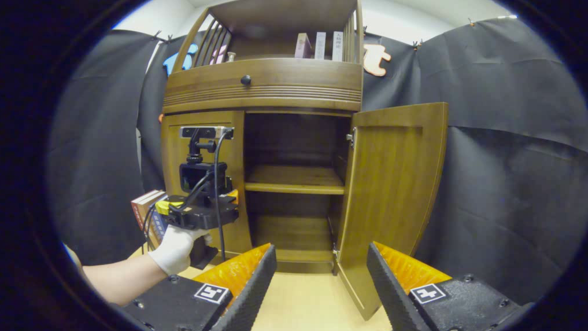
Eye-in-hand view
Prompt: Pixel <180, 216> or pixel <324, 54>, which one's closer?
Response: Pixel <180, 216> is the nearer one.

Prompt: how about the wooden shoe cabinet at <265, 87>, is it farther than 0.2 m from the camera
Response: yes

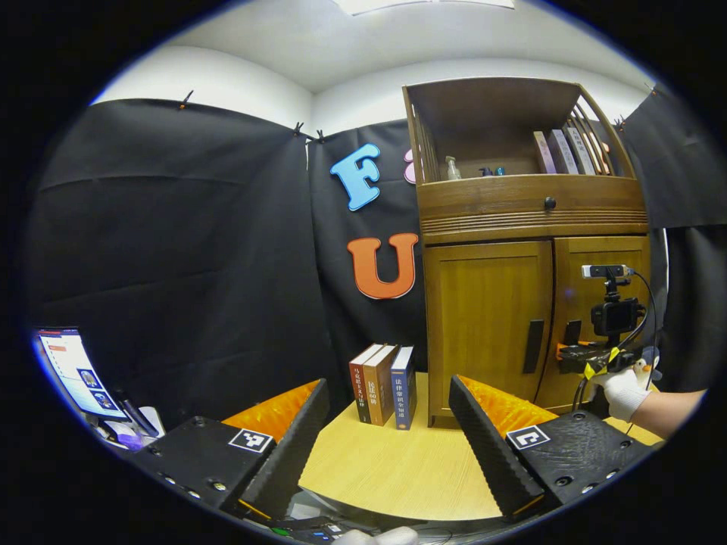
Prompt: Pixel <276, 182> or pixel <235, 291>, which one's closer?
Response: Pixel <235, 291> is the nearer one.

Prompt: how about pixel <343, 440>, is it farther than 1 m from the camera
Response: no

